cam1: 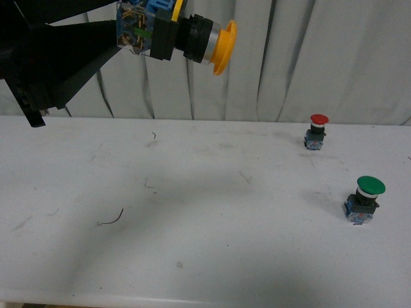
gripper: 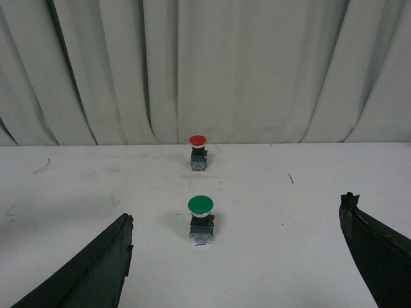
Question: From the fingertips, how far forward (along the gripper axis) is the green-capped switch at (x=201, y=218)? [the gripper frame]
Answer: Around 0.209 meters.

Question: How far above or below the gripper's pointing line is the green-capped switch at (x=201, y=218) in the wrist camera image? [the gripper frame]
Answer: Down: 0.201 meters.

